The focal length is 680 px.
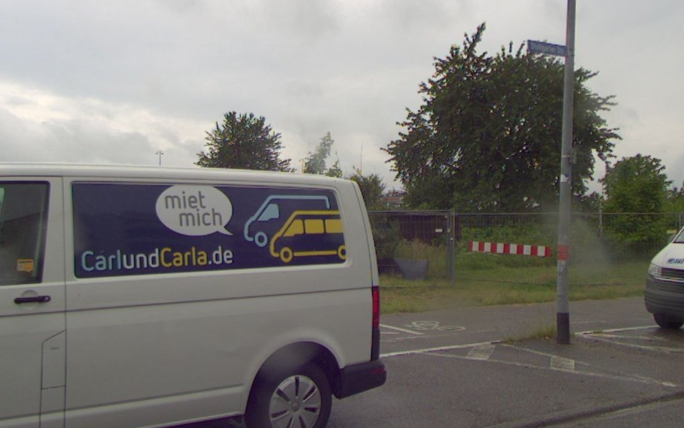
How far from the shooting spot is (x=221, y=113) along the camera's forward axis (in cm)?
7583

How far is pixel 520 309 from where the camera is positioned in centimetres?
1174

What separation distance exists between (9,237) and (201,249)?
3.91ft

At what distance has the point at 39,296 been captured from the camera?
149 inches

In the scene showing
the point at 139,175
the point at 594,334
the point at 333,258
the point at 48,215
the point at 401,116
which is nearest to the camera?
the point at 48,215

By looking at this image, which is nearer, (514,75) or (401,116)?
(514,75)

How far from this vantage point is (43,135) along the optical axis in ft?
13.0

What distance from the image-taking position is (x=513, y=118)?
37155 mm

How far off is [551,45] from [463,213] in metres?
28.1

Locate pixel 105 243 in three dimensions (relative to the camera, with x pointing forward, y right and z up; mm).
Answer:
(4023, -1451, -177)

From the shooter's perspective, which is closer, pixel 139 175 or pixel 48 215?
pixel 48 215

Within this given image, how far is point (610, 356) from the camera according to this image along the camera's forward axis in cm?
834

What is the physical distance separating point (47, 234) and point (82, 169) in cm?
45

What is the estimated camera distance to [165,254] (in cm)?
425

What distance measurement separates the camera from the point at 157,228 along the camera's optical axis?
426 centimetres

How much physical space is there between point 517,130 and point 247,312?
3415cm

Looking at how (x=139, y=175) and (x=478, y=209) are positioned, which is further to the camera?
(x=478, y=209)

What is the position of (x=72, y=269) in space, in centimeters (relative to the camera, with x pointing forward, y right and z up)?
(391, -161, -32)

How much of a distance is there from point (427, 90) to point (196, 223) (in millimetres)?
40308

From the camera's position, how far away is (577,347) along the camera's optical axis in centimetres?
871

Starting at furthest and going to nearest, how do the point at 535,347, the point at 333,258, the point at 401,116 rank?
the point at 401,116, the point at 535,347, the point at 333,258

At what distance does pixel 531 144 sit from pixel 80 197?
36340 millimetres

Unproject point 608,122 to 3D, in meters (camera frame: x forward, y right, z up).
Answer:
(42.28, 15.72, 5.23)
